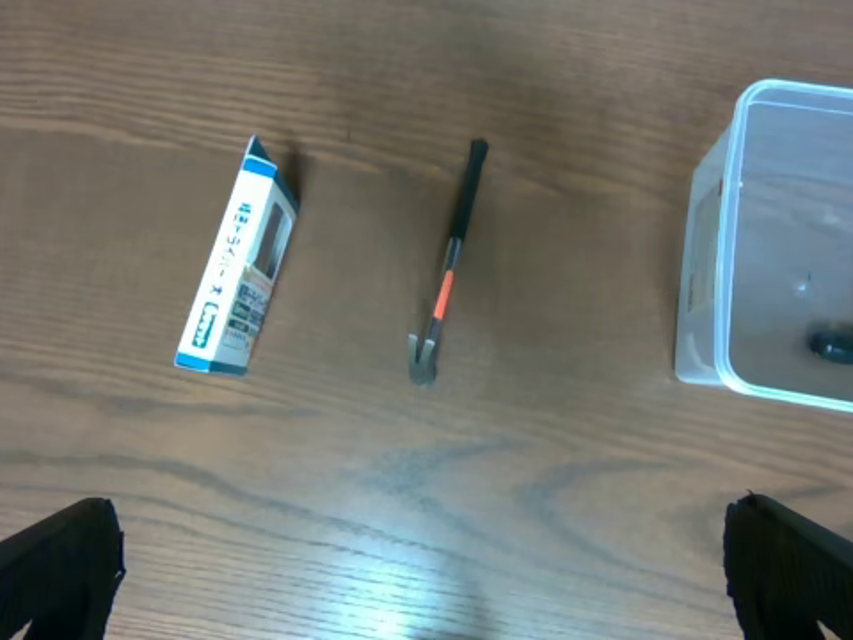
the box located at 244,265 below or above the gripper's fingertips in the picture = above
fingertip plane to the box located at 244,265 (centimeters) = 26
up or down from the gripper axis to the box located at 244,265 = down
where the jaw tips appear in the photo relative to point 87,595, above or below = above
